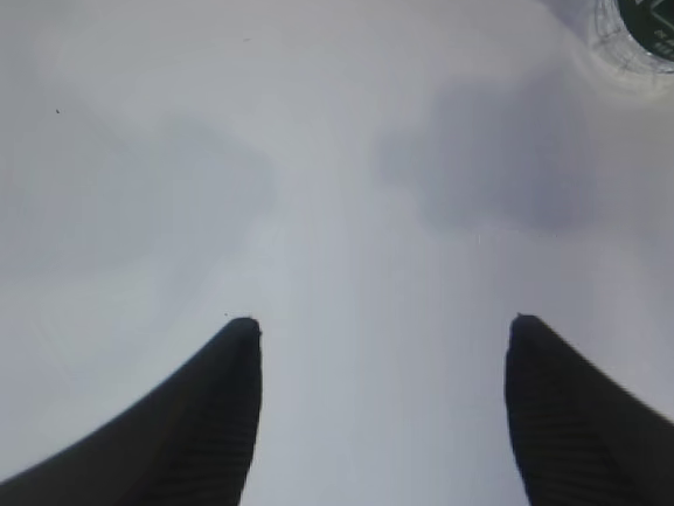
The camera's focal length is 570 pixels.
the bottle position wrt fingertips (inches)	right 4.1, then up 2.5, then forward 4.8
